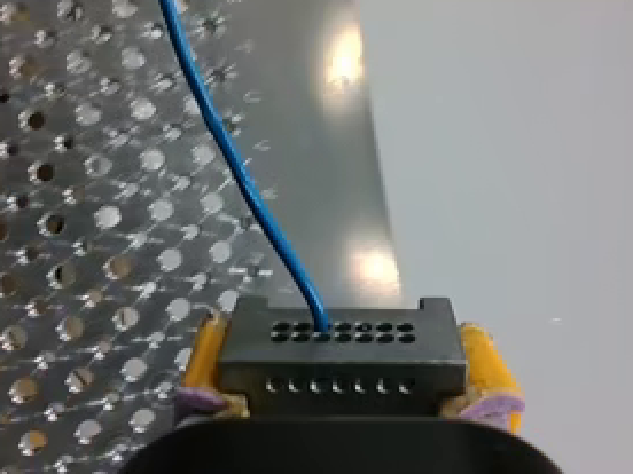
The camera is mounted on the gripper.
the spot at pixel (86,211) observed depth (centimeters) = 27
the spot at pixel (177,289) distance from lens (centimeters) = 27
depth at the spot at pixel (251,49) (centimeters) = 28
